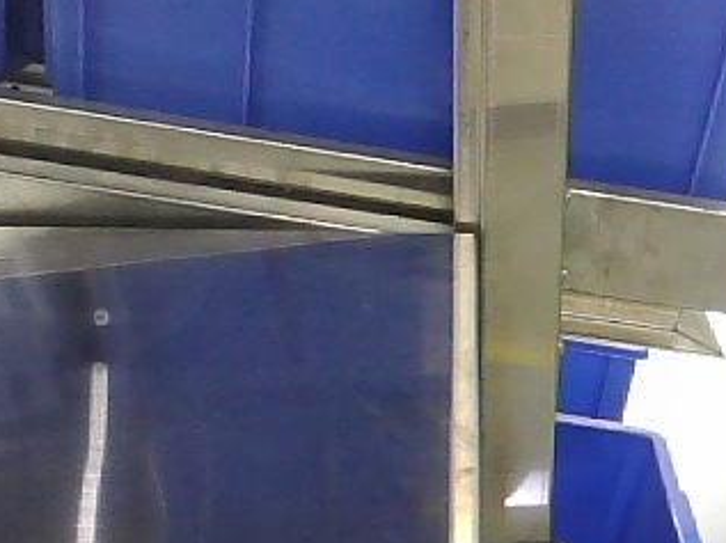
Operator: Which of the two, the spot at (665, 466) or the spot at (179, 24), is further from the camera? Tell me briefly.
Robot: It's the spot at (665, 466).
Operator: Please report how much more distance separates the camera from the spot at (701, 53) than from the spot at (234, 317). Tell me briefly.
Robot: It's 5.7 inches deeper.
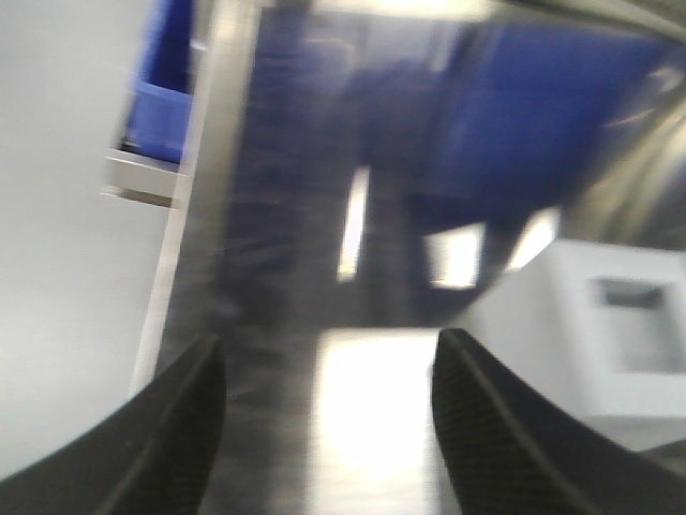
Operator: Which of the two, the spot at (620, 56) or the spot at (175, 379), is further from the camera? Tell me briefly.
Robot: It's the spot at (620, 56).
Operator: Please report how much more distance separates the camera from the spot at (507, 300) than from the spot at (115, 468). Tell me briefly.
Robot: It's 9.3 inches deeper.
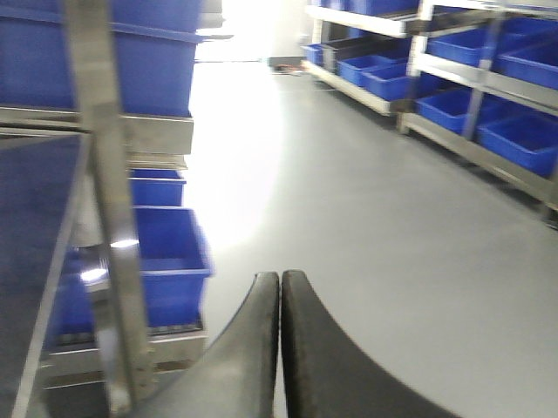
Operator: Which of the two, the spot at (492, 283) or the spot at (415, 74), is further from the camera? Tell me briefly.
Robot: It's the spot at (415, 74).
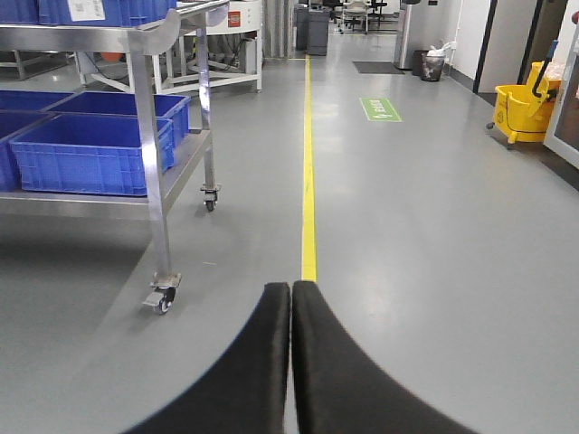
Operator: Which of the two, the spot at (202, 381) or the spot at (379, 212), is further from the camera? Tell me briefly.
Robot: It's the spot at (379, 212).
